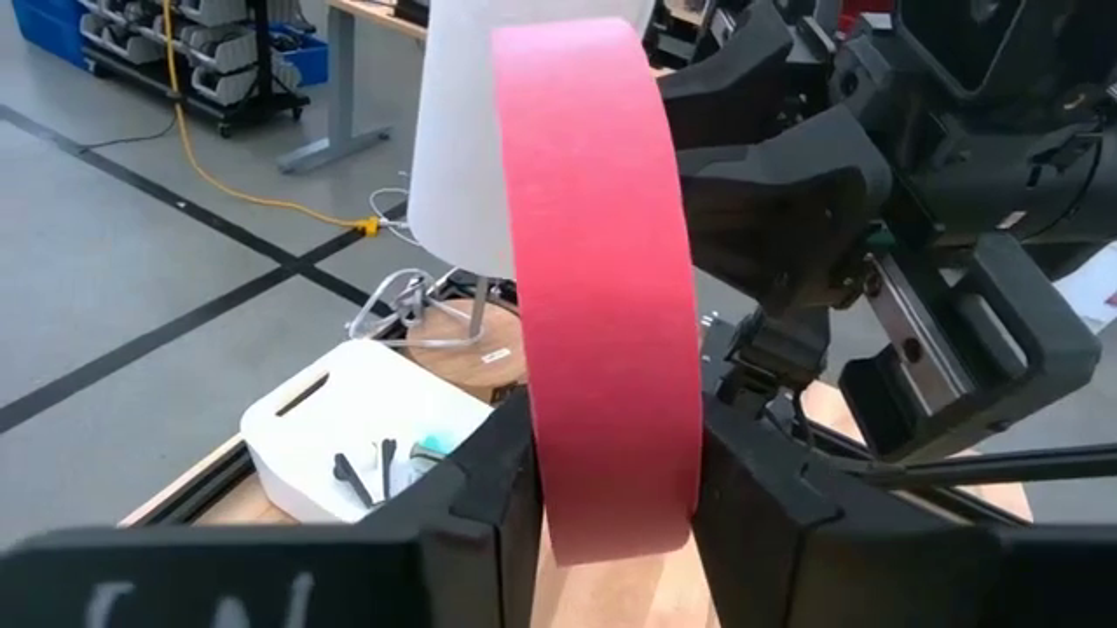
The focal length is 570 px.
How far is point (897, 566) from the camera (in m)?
0.047
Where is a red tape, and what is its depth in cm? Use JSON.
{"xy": [590, 175], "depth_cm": 8.1}
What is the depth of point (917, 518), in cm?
6.0
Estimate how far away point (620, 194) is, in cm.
8.0
